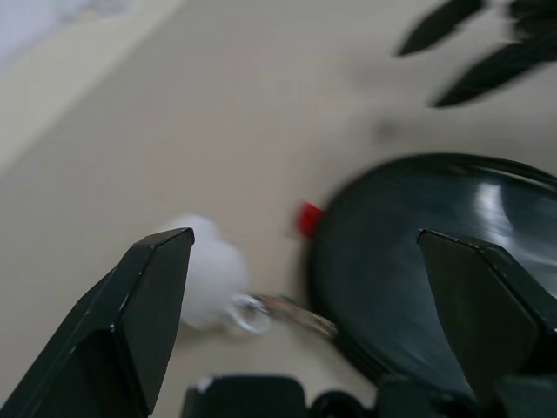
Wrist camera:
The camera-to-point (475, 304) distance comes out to 0.08 m.
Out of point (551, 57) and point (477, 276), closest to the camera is point (477, 276).
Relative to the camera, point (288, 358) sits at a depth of 0.18 m.
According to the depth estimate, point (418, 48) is 0.26 m from the camera.
